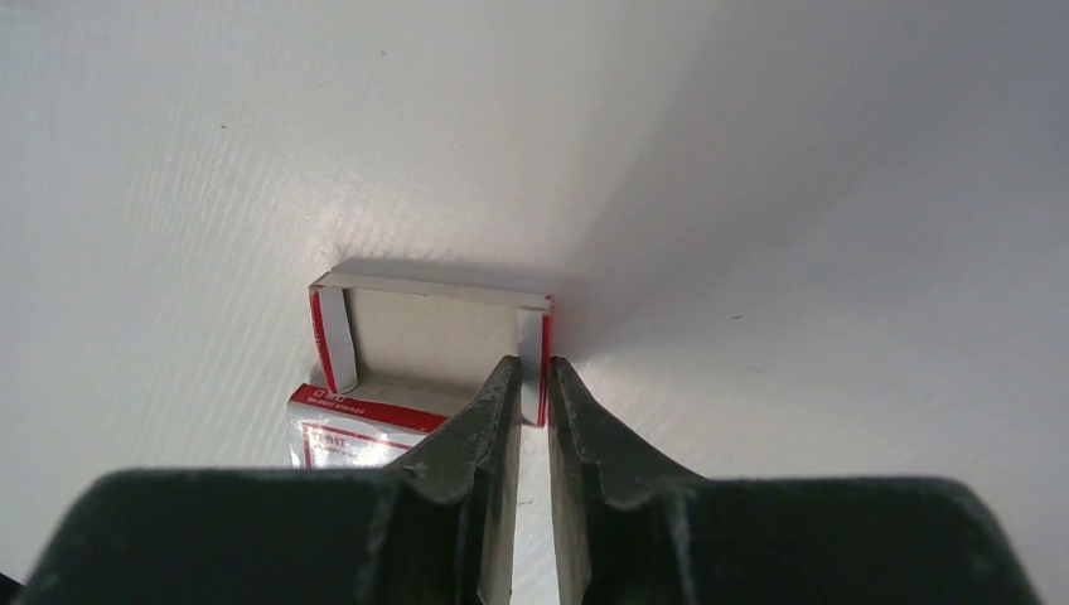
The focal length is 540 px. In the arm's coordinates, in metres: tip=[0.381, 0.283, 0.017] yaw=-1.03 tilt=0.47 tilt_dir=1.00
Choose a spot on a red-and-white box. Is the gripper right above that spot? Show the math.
Red-and-white box: pixel (414, 337)
Going straight down, the gripper lands at: (537, 352)
Offset right in the picture: about -0.036 m
Offset up in the picture: about 0.002 m
Picture right, in the arm's axes = (cos(yaw), sin(yaw)) = (cos(-1.03), sin(-1.03)) = (0.515, -0.857)
Picture up, in the arm's axes = (-sin(yaw), cos(yaw)) = (0.857, 0.515)
Move = offset right * picture right + offset up * picture up = -0.036 * (0.515, -0.857) + 0.002 * (0.857, 0.515) = (-0.017, 0.032) m
Target = tip + move = (0.381, 0.283) + (-0.017, 0.032) = (0.364, 0.315) m
Distance to move = sqrt((-0.017)^2 + 0.032^2) = 0.036 m
Lined up (within 0.02 m)? 0.036 >= 0.02, so no
